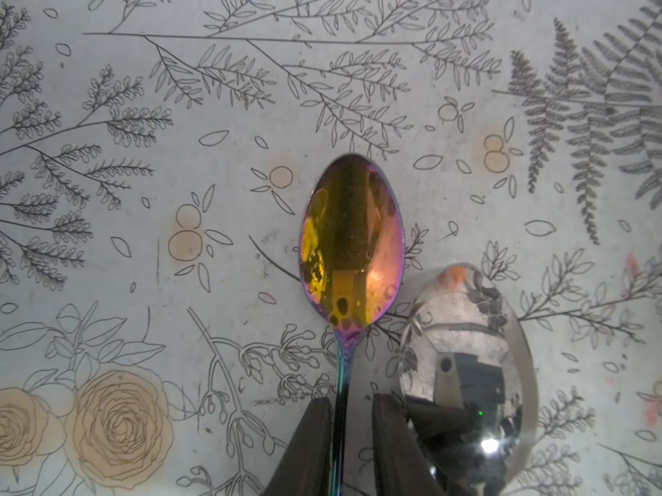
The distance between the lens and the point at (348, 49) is 10.4 cm.
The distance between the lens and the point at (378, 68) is 10.3 cm.
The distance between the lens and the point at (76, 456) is 10.5 cm.
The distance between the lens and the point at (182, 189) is 10.7 cm.
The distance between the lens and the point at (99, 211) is 10.9 cm.
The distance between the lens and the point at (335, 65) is 10.4 cm.
